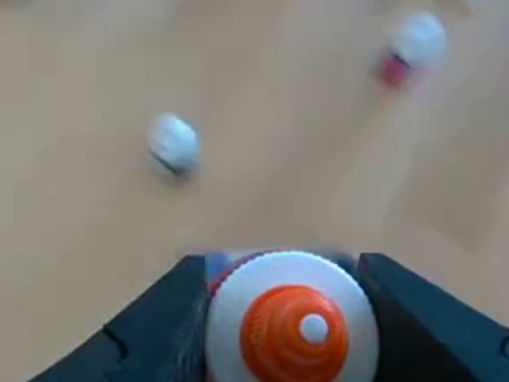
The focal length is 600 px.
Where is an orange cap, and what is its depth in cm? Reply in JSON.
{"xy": [292, 325], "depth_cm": 8.4}
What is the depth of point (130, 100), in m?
0.30
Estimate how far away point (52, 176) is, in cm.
28.9
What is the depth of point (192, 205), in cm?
29.0
